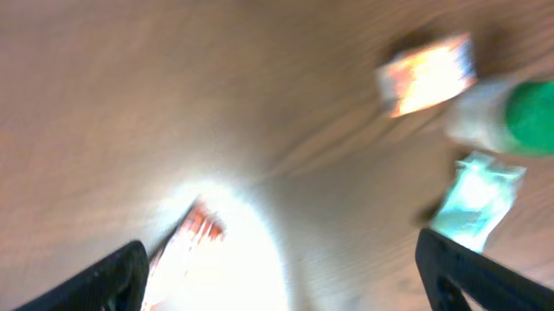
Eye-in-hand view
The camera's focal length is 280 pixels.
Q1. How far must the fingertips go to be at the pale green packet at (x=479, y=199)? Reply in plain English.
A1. The straight-line distance between the gripper tips and the pale green packet at (x=479, y=199) is 315 mm.

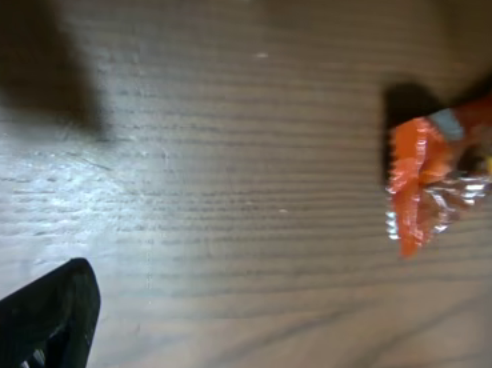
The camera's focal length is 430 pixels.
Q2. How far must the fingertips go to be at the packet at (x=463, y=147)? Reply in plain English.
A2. The straight-line distance between the gripper tips and the packet at (x=463, y=147) is 80 mm.

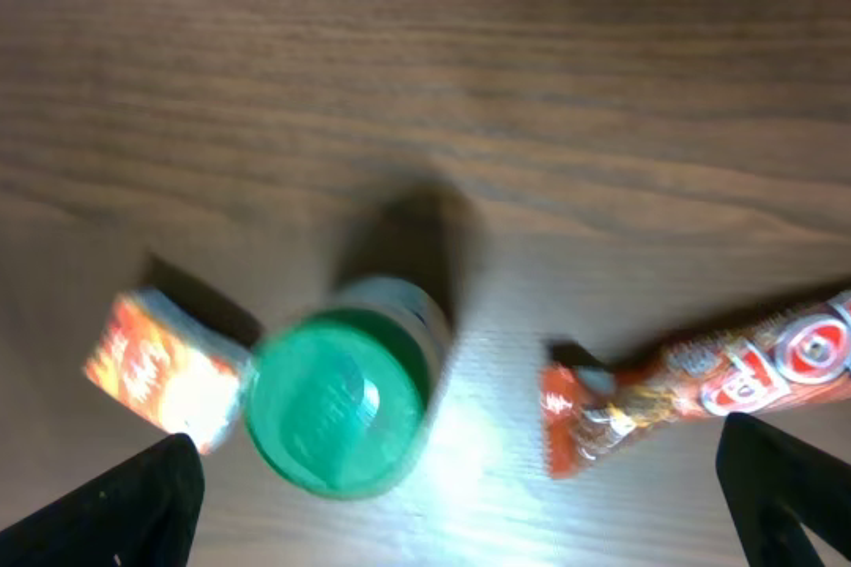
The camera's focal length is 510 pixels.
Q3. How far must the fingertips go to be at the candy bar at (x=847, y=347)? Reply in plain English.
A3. The straight-line distance between the gripper tips and the candy bar at (x=847, y=347) is 200 mm.

